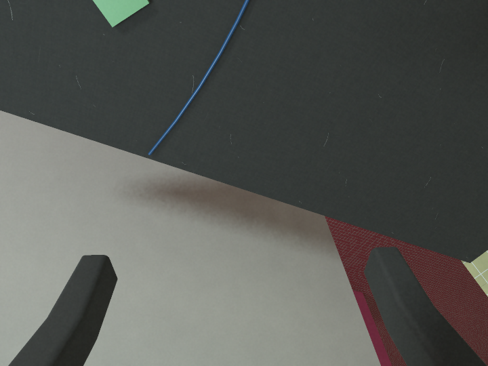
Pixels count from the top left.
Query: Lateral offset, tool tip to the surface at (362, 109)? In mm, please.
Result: right by 162
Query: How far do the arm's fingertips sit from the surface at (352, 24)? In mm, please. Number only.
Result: 330
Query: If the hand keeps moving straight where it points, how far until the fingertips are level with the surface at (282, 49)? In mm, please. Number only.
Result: 302
